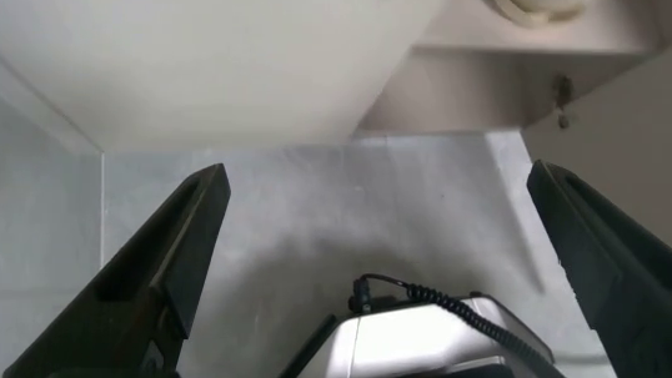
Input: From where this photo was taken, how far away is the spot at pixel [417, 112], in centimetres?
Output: 79.5 cm.
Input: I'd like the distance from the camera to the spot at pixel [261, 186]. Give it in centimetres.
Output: 83.0 cm.
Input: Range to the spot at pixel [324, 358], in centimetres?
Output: 55.6 cm.
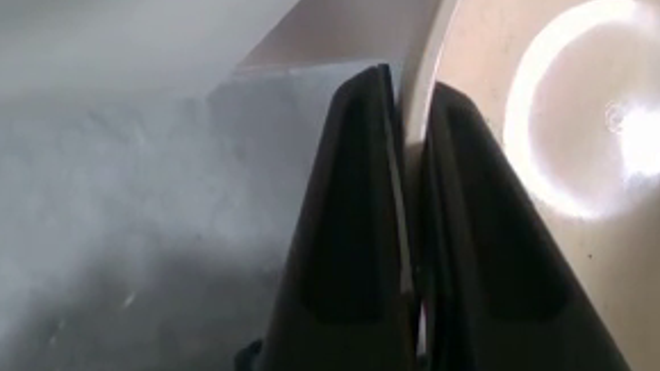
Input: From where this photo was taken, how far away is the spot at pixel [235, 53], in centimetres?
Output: 53.2 cm.
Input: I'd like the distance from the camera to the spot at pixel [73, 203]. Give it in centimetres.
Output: 76.2 cm.
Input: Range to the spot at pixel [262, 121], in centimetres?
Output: 84.5 cm.
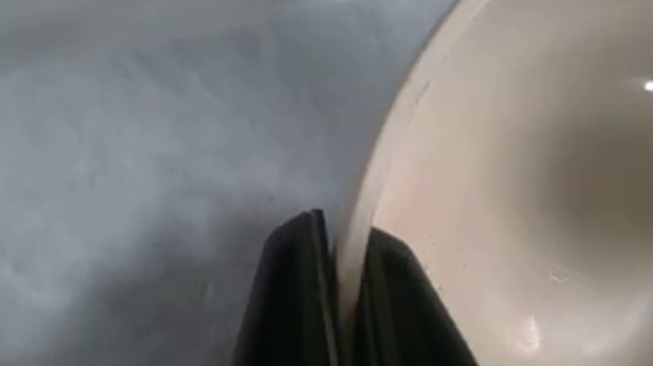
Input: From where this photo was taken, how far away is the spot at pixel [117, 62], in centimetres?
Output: 70.3 cm.
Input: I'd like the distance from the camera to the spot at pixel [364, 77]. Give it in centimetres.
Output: 74.2 cm.
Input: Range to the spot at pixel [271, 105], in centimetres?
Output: 72.5 cm.
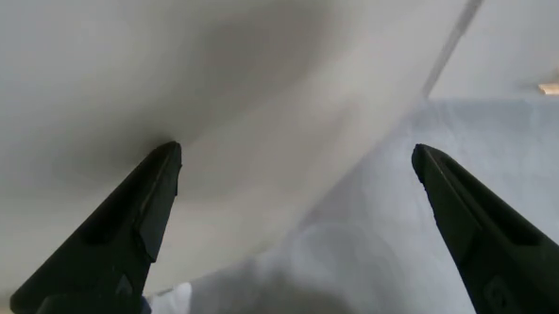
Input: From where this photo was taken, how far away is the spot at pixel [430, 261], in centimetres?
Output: 64.8 cm.
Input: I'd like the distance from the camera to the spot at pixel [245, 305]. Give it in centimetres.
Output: 72.4 cm.
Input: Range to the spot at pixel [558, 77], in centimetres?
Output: 44.2 cm.
